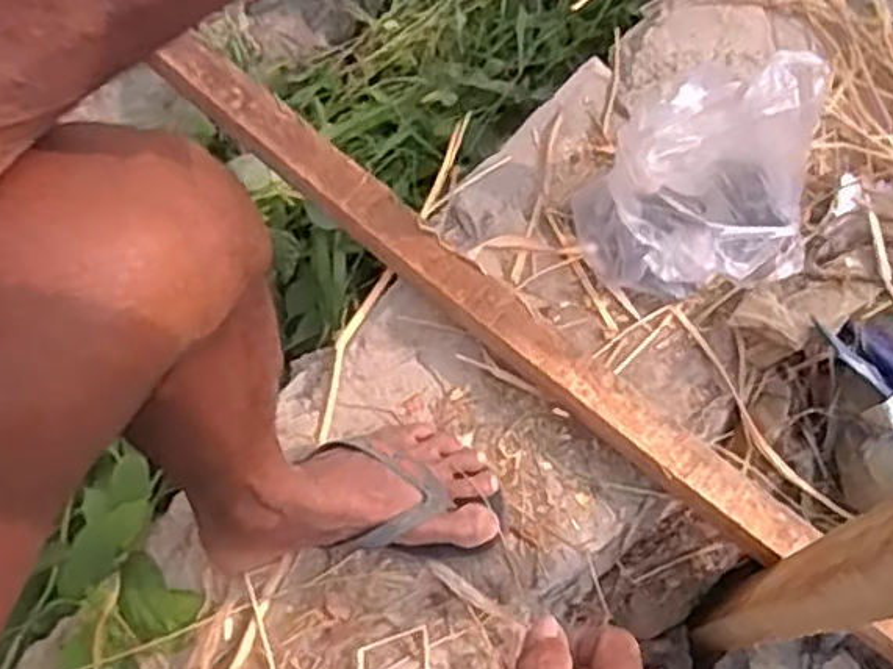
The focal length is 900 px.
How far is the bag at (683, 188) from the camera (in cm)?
72.8
